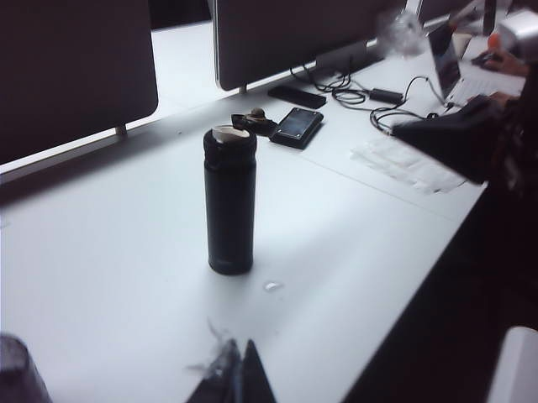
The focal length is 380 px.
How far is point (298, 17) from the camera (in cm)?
110.2
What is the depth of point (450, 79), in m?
1.210
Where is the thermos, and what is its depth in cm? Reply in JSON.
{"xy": [229, 201], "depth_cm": 45.1}
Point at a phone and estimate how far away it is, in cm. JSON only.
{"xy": [296, 124], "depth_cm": 87.9}
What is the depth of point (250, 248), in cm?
52.6
